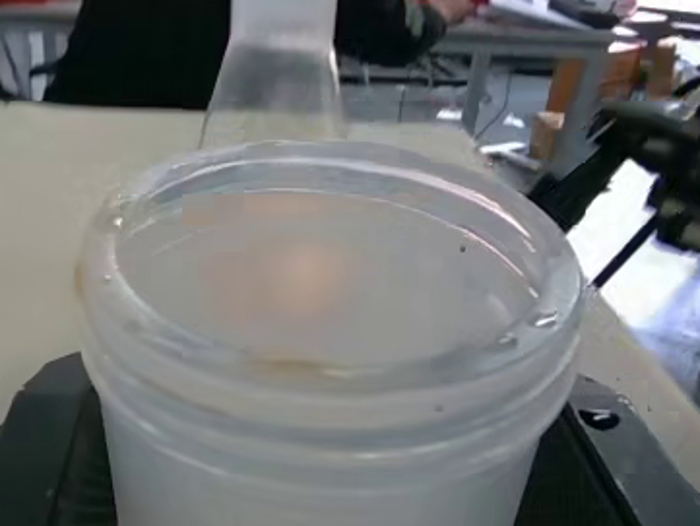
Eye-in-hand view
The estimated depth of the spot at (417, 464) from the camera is 2.6 inches.
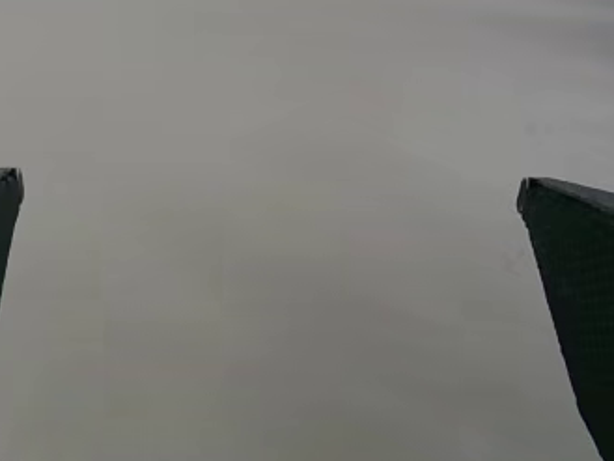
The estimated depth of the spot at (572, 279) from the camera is 3.8 inches.
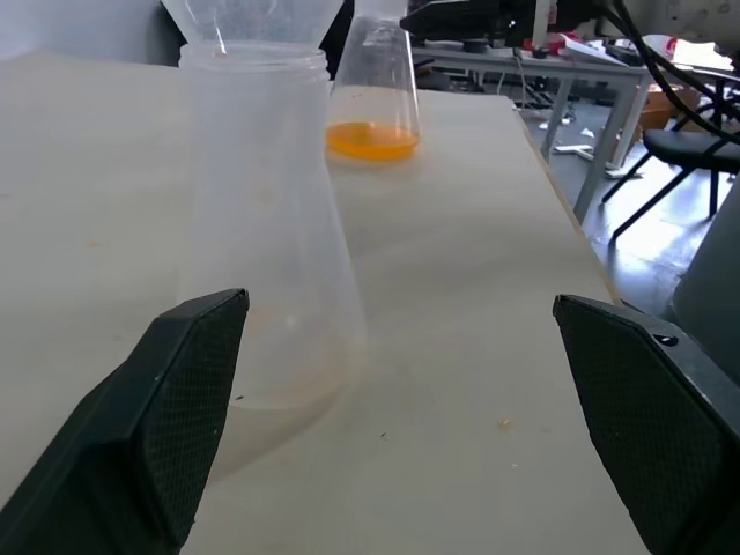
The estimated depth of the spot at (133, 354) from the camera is 2.7 inches.
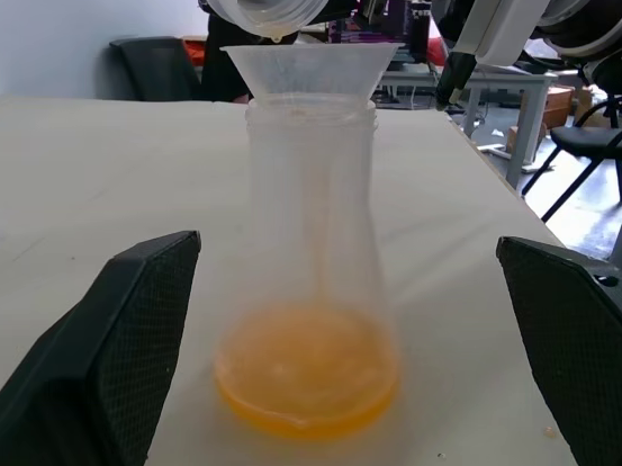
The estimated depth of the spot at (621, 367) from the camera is 2.5 inches.
